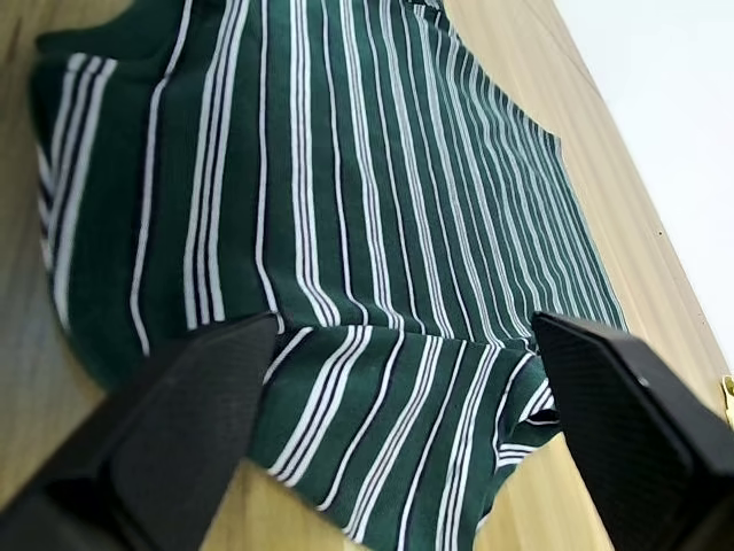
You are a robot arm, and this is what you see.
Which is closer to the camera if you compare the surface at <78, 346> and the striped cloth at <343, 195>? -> the surface at <78, 346>
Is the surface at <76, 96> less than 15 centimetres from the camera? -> yes
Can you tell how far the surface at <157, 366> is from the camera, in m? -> roughly 0.061 metres
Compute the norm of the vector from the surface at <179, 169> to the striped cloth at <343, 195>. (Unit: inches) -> roughly 2.6 inches
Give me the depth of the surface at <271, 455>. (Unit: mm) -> roughly 109 millimetres
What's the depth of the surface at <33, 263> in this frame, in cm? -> roughly 8.7 centimetres
